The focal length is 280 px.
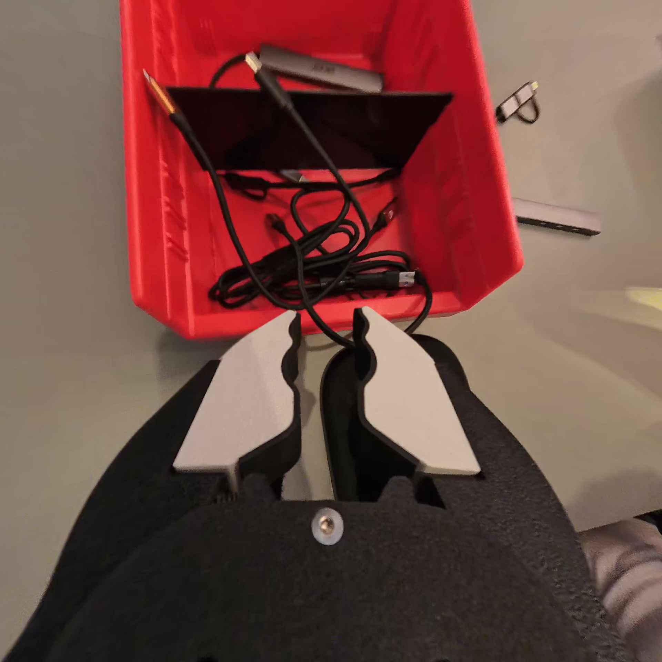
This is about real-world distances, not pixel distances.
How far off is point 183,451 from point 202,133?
227mm

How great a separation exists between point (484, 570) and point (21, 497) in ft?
1.023

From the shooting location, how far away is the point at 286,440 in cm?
6.9

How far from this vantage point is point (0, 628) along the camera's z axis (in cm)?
19.4

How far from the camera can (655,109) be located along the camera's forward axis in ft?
1.052

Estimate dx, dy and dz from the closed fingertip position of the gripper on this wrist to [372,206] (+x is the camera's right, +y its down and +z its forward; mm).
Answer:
(41, -110, 121)

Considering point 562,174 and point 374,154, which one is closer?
point 374,154

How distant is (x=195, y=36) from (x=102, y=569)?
1.236 ft

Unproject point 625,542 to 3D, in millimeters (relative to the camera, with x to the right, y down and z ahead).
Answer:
(309, 221, 291)

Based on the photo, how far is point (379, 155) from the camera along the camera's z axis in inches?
9.65

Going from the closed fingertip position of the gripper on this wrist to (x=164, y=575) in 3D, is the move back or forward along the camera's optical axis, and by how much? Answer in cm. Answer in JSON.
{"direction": "back", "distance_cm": 10.1}

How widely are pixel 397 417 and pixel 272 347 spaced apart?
50mm

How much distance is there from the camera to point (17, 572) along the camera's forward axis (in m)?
0.199

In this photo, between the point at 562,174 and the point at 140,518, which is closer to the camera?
the point at 140,518

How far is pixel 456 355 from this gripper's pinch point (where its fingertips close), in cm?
16.6

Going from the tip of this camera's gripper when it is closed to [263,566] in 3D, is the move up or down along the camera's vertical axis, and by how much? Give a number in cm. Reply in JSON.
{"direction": "down", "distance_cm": 4.6}

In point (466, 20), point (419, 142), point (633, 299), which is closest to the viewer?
point (466, 20)

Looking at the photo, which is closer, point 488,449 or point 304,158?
point 488,449

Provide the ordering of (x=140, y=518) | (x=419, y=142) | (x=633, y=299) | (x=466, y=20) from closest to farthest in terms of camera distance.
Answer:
(x=140, y=518), (x=466, y=20), (x=419, y=142), (x=633, y=299)

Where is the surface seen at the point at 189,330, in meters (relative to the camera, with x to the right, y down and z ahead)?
(-0.093, -0.001, 0.183)

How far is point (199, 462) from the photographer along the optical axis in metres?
0.063

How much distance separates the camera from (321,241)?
201 millimetres

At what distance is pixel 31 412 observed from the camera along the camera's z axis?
0.213 metres

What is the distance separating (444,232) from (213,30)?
0.904 ft

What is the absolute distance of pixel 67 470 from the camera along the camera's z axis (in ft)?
0.692

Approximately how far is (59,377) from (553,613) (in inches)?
11.94

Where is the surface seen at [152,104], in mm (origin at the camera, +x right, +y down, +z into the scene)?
(-109, -137, 169)
